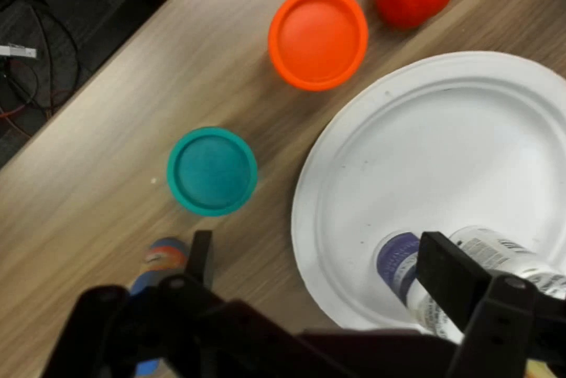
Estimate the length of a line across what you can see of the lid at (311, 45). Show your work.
Physical span: about 5.0 cm
Edges: (269, 45), (366, 45)
Span in the image = 366 - 269 = 97 px
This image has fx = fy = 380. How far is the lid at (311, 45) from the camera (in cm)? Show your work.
Depth = focal length * physical span / span in the image = 380 * 5.0 / 97 = 19.6 cm
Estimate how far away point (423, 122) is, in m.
0.266
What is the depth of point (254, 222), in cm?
28.2
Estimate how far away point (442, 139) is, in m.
0.270
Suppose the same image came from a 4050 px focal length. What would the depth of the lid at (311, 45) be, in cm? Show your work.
Depth = focal length * physical span / span in the image = 4050 * 5.0 / 97 = 208.8 cm
